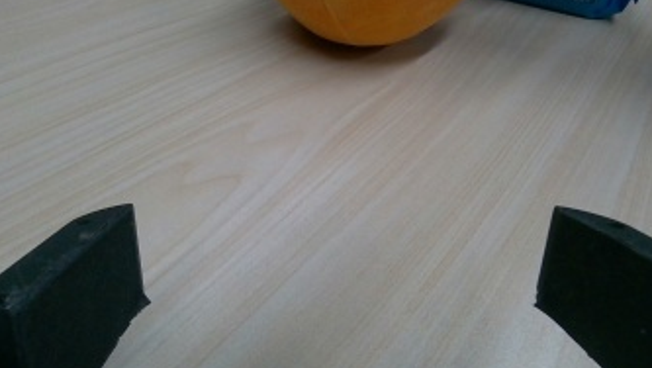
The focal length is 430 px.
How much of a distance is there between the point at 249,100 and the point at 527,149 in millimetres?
141

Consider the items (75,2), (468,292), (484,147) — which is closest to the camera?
(468,292)

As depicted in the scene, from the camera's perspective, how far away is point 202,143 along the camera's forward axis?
190 millimetres

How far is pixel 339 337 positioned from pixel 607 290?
7.8 centimetres

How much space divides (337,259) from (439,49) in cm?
18.3

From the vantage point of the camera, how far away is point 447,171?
19.6 cm

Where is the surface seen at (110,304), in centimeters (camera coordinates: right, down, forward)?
(-3.8, 2.1, 7.3)

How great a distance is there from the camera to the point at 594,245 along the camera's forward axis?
7.9 cm

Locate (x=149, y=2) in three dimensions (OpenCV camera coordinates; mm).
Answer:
(-121, -125, 287)

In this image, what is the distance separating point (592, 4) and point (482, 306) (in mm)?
299

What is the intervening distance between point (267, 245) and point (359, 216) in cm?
3.9

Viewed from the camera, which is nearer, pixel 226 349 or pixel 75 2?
pixel 226 349

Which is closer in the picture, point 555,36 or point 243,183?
point 243,183

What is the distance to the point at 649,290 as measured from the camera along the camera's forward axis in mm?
69

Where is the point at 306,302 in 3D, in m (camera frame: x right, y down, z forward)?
(-0.007, 0.039, 0.141)

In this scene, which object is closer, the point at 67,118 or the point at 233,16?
the point at 67,118

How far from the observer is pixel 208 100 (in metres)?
0.214

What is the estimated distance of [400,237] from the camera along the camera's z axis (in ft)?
0.542

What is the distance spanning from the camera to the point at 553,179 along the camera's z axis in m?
0.200

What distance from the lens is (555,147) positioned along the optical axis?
21.9 cm

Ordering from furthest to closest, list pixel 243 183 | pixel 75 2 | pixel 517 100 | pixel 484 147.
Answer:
pixel 75 2
pixel 517 100
pixel 484 147
pixel 243 183

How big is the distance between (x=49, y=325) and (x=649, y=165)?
255mm

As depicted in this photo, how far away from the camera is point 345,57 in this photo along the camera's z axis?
0.261 m
